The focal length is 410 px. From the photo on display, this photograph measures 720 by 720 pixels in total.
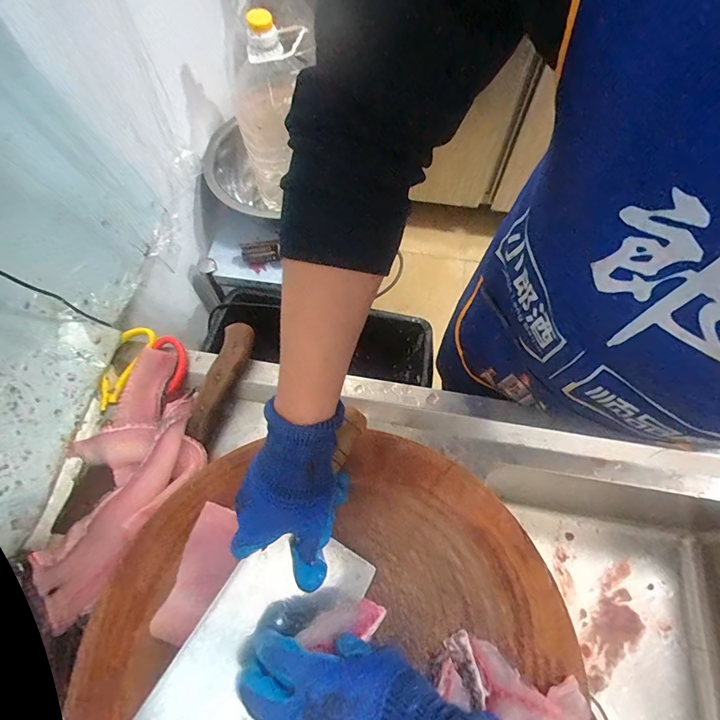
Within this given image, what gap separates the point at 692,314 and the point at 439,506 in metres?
0.269

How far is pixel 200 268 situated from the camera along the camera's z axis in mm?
898

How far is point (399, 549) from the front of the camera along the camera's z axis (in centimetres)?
38.3

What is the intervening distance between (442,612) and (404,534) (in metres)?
0.070

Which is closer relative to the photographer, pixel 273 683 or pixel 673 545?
pixel 273 683

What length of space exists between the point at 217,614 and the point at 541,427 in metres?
0.392

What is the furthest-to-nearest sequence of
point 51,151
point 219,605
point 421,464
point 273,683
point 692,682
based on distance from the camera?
point 692,682 > point 51,151 > point 421,464 > point 219,605 > point 273,683

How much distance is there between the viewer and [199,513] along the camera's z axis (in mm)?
400

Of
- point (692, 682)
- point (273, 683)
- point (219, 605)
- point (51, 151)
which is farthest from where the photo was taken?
point (692, 682)

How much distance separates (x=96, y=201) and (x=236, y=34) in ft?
2.789

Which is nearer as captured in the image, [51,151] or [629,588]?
[51,151]

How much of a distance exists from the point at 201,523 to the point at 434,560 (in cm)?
22.1

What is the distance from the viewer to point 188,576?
1.200 feet

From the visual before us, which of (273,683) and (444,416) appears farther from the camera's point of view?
(444,416)

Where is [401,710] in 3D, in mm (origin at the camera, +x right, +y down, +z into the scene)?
(25, 211, 248)

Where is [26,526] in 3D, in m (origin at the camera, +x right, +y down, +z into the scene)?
(-0.363, 0.182, 0.449)

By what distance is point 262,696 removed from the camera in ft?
0.929

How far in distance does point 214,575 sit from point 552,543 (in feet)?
1.844

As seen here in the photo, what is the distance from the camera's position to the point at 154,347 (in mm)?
535

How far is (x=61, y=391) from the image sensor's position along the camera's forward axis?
1.620 ft

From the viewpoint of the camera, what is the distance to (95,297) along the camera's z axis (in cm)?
54.7

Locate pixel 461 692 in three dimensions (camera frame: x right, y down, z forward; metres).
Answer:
(0.082, 0.269, 0.334)

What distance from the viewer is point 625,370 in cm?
29.1
